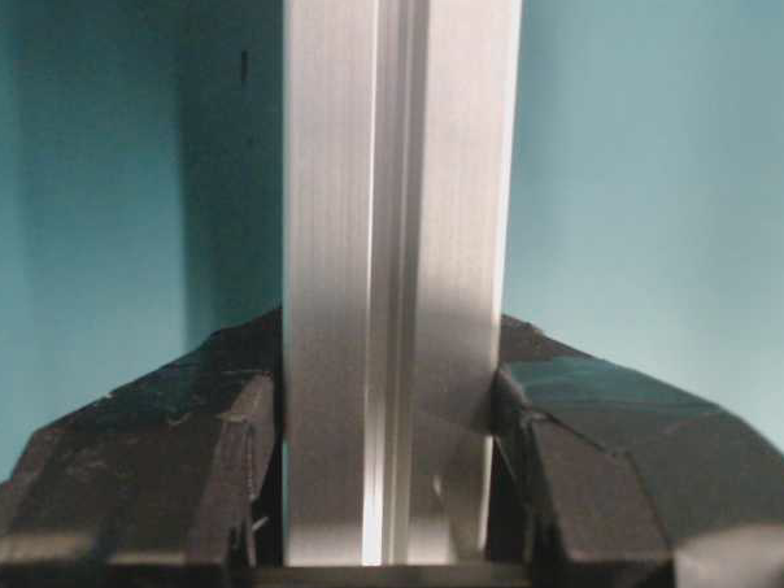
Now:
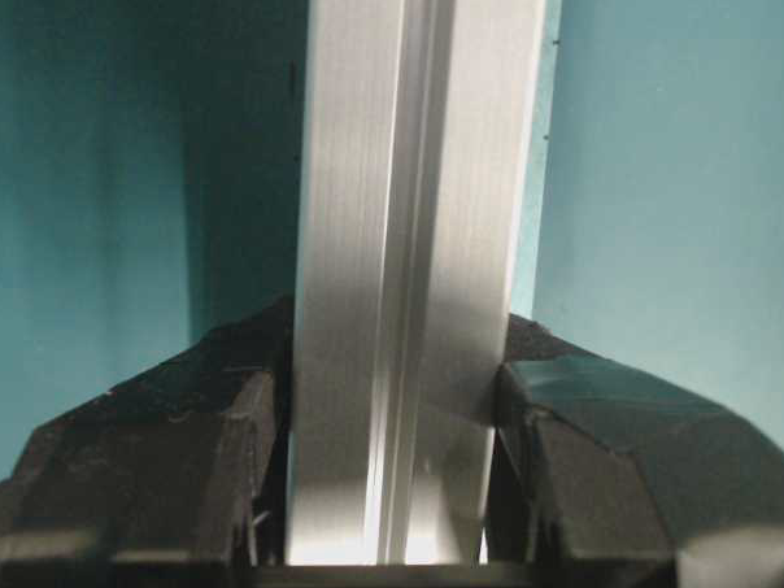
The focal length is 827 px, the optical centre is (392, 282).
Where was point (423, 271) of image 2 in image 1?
moved
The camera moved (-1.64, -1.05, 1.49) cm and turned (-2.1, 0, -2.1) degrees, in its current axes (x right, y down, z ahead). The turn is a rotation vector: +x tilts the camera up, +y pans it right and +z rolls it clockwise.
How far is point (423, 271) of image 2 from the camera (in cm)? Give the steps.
Match in image 1: it moved, so can't triangulate
Depth ≈ 11.2 cm
